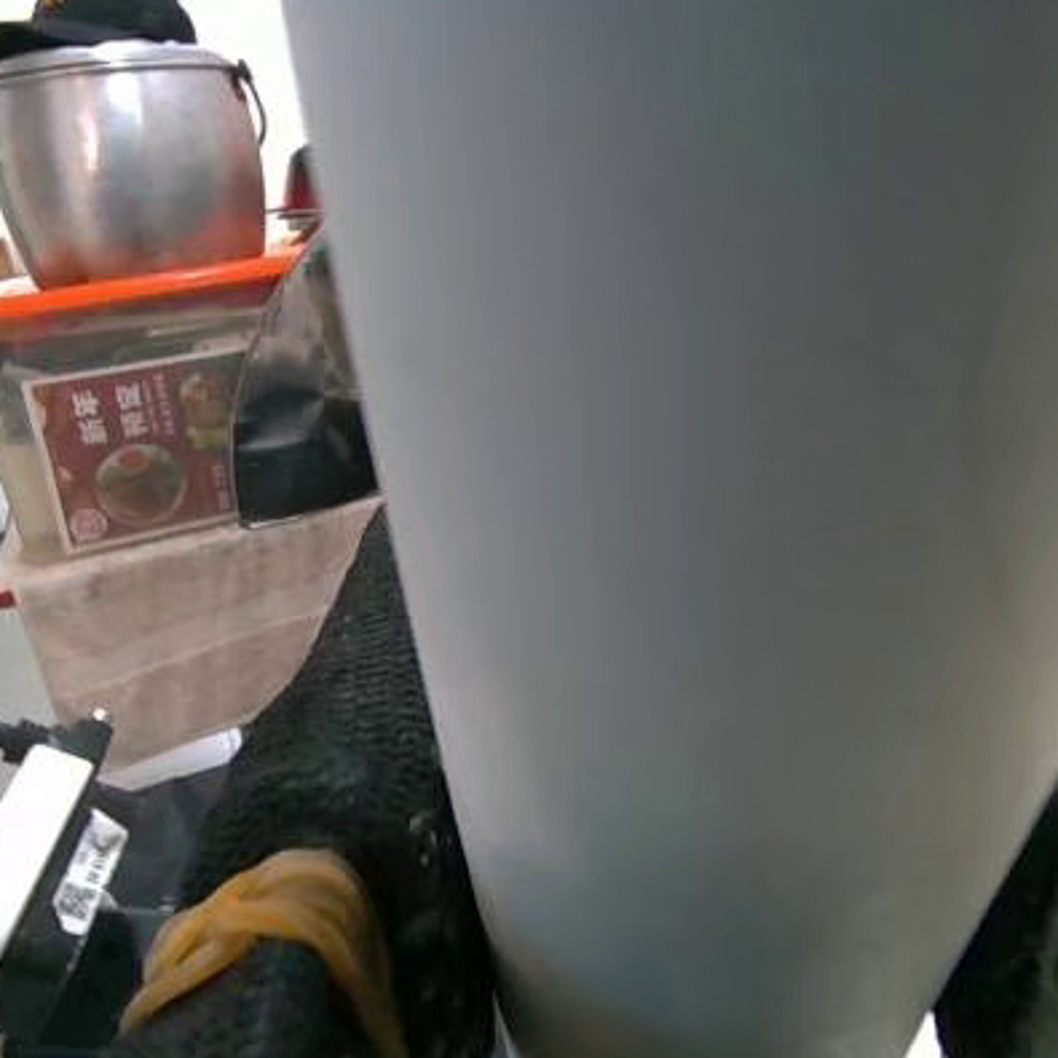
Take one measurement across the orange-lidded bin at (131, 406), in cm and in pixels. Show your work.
Real span ≈ 25.4 cm
Edges: (110, 281), (154, 537)
Apparent span = sqrt((154 - 110)^2 + (537 - 281)^2) = 260 px
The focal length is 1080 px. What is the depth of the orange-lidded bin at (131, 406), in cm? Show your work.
Distance from the camera = focal length * real span / apparent span = 1080 * 25.4 / 260 = 105.5 cm
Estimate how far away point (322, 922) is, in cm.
6.3
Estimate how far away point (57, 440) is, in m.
1.037
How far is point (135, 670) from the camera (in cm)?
106.2
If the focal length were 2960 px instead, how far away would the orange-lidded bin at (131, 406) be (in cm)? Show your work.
Distance from the camera = focal length * real span / apparent span = 2960 * 25.4 / 260 = 289.2 cm
